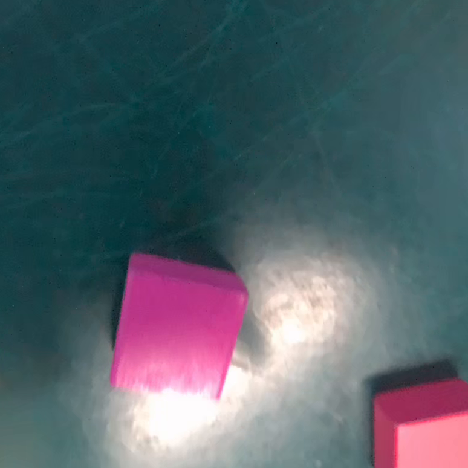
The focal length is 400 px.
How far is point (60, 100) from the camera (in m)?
0.090
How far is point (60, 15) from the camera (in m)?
0.085
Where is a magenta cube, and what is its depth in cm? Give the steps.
Position in the image: (184, 303)
Opposite edges: (119, 318), (236, 339)
Apparent size = sqrt((236 - 119)**2 + (339 - 318)**2) = 119 px
Physical size ~ 2.8 cm
Distance from the camera = focal length * physical size / apparent size = 400 * 2.8 / 119 = 9.4 cm
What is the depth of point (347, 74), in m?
0.094
